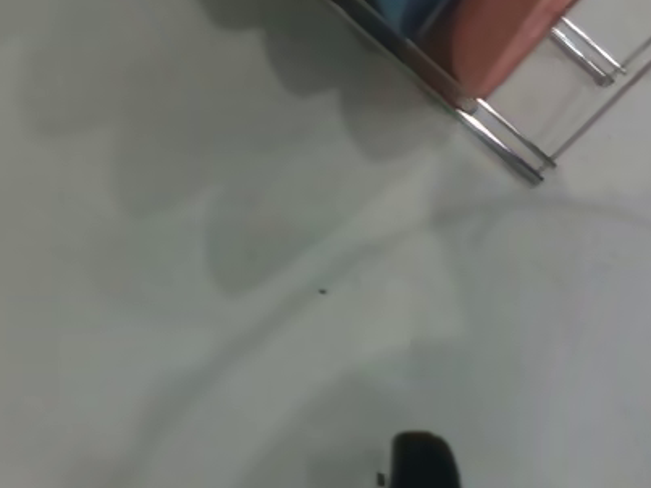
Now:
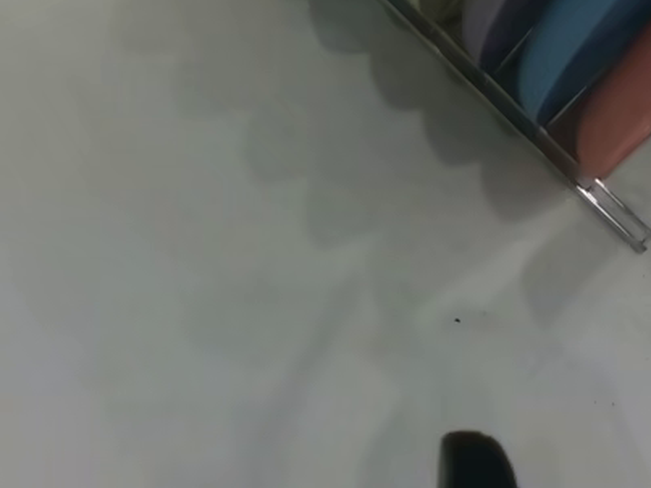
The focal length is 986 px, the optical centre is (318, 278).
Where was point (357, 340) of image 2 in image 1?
[198, 333]
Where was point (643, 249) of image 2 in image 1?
[540, 180]
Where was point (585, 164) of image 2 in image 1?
[465, 81]
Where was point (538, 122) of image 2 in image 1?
[403, 33]
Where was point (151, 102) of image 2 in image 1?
out of view
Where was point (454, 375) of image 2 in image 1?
[327, 362]
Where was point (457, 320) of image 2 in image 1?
[326, 291]
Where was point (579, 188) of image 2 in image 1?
[460, 111]
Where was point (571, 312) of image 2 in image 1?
[463, 264]
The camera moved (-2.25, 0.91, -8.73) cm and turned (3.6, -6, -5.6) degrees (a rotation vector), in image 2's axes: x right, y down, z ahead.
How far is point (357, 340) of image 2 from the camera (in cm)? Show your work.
Same point in image 1: (198, 333)
Lens distortion: small
Without the rotation = (198, 333) rotated by (-3.6, 6, 5.6) degrees = (294, 388)
Parallax in x = 294 − 357 = -63 px
Pixels from centre = 294 − 318 = -24 px
Depth = (focal length × move right − pixels from centre × move ahead) / parallax = (986 × (-2.25) − (-24) × (-8.73)) / (-63) = (-2218.5 − 209.52) / (-63) = -2428.02 / (-63) = 38.5 cm
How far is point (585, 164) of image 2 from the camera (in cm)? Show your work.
Same point in image 1: (465, 81)
Lens distortion: small
Without the rotation = (465, 81) rotated by (-3.6, 6, 5.6) degrees = (586, 161)
Parallax in y = 161 − 164 = -3 px, too small to triangulate
Estimated depth ≈ 43.1 cm
